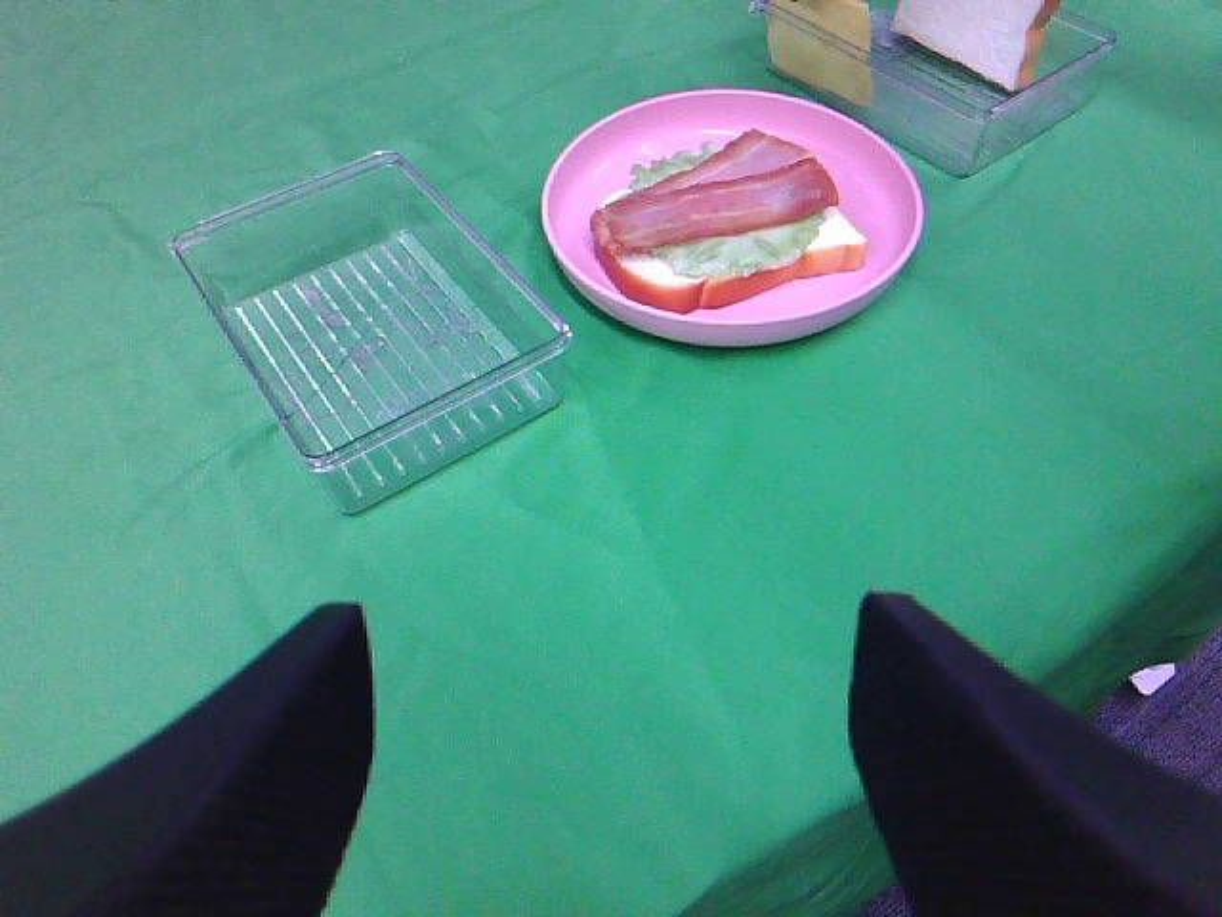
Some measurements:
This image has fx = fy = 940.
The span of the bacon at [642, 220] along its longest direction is 0.14m.
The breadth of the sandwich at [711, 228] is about 0.14m.
